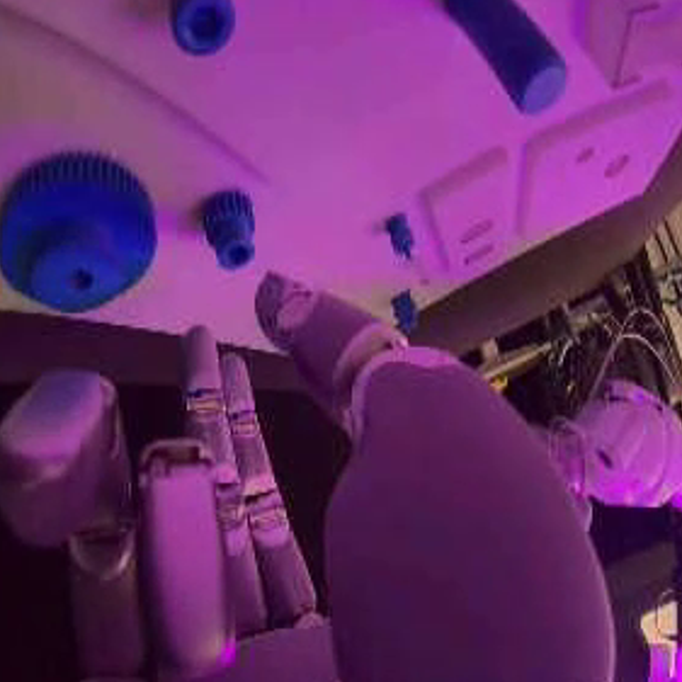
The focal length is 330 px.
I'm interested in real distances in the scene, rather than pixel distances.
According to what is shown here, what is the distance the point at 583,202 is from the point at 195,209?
290 millimetres

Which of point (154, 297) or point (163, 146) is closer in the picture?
point (163, 146)

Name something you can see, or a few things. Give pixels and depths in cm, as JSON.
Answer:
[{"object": "blue gear", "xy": [78, 231], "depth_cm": 8.5}]

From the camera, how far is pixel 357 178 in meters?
0.15

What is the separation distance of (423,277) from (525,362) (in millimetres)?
1451

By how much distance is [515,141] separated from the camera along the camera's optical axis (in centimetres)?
16.2

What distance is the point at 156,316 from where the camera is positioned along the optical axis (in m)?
0.17

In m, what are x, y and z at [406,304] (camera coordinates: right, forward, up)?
(0.057, 0.289, 0.027)

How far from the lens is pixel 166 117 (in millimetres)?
91

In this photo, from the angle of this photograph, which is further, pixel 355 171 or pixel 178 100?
pixel 355 171

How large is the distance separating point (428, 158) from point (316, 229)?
0.07 meters

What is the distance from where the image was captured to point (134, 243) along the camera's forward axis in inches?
4.16

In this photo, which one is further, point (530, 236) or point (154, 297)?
point (530, 236)

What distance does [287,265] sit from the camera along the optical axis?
19.3 cm

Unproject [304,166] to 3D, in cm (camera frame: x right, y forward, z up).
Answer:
(-1.5, 13.7, 6.1)

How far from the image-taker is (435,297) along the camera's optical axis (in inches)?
12.94

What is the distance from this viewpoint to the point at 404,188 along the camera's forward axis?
173mm

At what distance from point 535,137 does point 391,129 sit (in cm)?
9.2
